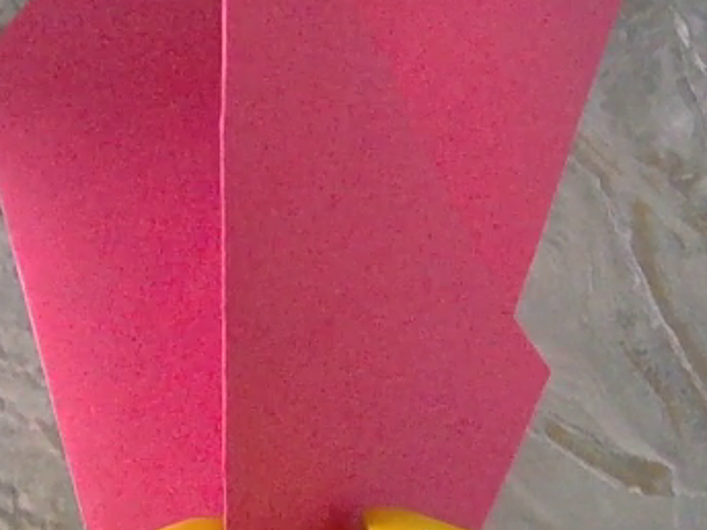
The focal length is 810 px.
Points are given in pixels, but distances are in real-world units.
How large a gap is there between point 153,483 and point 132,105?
2.16 inches

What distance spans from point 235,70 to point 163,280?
37mm

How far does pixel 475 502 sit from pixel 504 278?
37 mm

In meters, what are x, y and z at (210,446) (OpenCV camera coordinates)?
(-0.019, 0.024, 0.106)

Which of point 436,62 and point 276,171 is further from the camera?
point 436,62

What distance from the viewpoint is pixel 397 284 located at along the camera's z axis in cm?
10.5

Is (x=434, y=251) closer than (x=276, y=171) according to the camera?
No

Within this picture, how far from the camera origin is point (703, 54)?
178mm

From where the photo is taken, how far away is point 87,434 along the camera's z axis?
0.105 m

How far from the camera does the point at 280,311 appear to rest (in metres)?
0.088

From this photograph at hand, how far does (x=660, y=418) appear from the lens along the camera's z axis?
14.1cm

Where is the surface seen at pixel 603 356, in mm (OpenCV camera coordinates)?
(42, 16, 141)

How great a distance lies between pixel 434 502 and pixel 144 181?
0.199 feet

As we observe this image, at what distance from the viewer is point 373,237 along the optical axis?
10.2cm

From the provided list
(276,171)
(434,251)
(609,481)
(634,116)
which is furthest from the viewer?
(634,116)

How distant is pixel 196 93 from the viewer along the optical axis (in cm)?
12.0

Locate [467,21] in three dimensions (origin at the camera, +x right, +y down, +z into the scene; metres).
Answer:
(0.017, -0.037, 0.123)

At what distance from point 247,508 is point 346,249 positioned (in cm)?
3.3

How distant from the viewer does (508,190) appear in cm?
13.5

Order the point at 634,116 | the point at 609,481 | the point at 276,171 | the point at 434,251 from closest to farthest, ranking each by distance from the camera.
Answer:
the point at 276,171, the point at 434,251, the point at 609,481, the point at 634,116

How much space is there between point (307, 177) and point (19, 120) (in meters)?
0.051

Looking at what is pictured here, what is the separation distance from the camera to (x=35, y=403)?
4.13 inches
